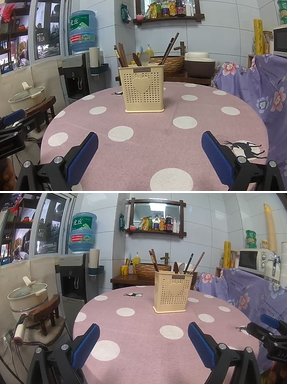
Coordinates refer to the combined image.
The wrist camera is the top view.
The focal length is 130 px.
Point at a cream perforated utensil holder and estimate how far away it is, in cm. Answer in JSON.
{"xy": [144, 88], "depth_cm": 40.9}
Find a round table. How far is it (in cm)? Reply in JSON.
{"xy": [149, 145], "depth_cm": 28.0}
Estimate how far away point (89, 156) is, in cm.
8.6
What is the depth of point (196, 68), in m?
0.851
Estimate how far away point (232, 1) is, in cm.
88.8
